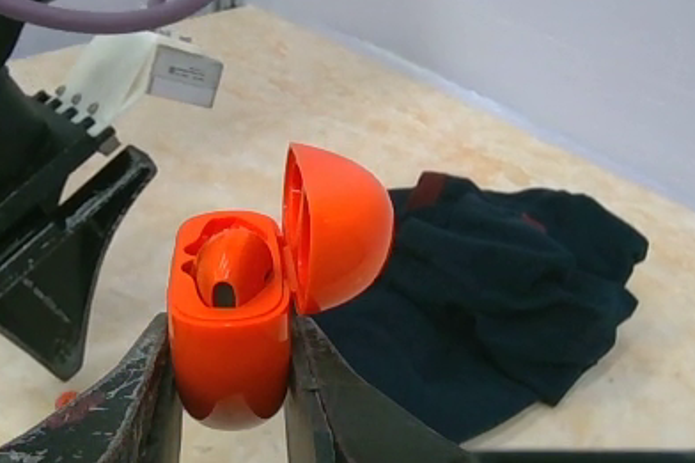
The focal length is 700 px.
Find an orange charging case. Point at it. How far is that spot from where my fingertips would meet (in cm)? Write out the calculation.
Where the fingertips would meet: pixel (243, 329), depth ≈ 14.9 cm
Orange charging case: pixel (247, 272), depth ≈ 11.3 cm
Ahead = object depth - fingertip depth = 11.3 - 14.9 = -3.6 cm
Right of the fingertips ≈ 0.2 cm
Down from the fingertips ≈ -1.4 cm
Total distance = sqrt(ahead^2 + right^2 + down^2) = sqrt((-3.6)^2 + 0.2^2 + (-1.4)^2) = 3.9 cm
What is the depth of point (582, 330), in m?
0.395
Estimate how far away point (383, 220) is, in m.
0.113
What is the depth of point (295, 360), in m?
0.121
